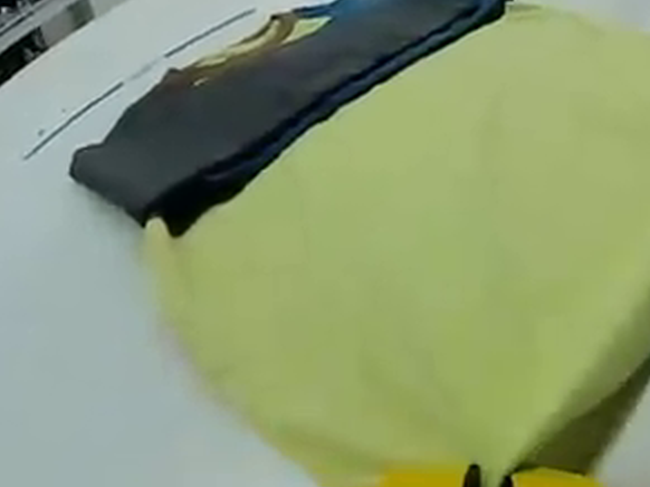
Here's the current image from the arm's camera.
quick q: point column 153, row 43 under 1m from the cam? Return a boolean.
true
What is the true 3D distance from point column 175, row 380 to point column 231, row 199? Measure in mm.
~96mm
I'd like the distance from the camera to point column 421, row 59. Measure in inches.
~11.8in
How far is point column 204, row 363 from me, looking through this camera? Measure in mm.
~172mm
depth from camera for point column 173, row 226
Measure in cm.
~23.6cm
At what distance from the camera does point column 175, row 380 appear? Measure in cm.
~17.2cm
